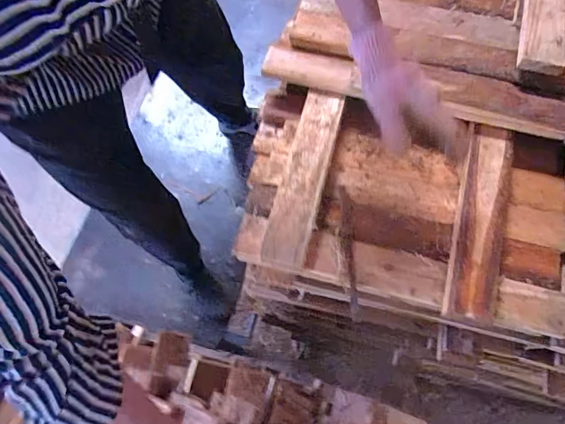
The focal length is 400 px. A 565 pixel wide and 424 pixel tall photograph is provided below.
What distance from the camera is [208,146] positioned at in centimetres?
128.5

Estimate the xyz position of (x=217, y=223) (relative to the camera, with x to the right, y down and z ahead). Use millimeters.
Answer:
(-188, 33, 1189)

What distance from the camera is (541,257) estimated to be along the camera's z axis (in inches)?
23.08

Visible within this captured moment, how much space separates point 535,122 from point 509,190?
0.111 metres

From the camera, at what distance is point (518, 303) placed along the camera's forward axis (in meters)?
0.556

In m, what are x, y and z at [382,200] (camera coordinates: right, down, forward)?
(0.161, -0.019, 0.638)

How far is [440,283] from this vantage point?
57.9 cm

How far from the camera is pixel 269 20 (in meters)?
1.473

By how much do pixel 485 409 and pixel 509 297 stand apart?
52.87 inches

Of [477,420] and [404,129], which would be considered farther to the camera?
[477,420]

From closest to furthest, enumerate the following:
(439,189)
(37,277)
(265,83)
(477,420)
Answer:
(37,277), (439,189), (265,83), (477,420)

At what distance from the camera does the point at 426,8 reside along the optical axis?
0.690 m

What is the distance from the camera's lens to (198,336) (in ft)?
3.385

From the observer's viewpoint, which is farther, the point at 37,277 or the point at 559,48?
the point at 559,48

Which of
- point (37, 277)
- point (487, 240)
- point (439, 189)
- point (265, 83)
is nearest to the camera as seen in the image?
point (37, 277)

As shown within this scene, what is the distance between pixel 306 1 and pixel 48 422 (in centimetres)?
69.9

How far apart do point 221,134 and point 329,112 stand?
2.275 feet

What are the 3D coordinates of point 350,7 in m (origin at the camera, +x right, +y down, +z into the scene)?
(0.080, -0.239, 0.467)

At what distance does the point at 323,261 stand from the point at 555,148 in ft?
1.426

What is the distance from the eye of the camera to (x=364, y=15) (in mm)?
455

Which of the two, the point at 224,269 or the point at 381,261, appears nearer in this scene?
the point at 381,261

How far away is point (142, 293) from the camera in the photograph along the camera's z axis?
113.0 centimetres

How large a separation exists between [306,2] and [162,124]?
0.732m
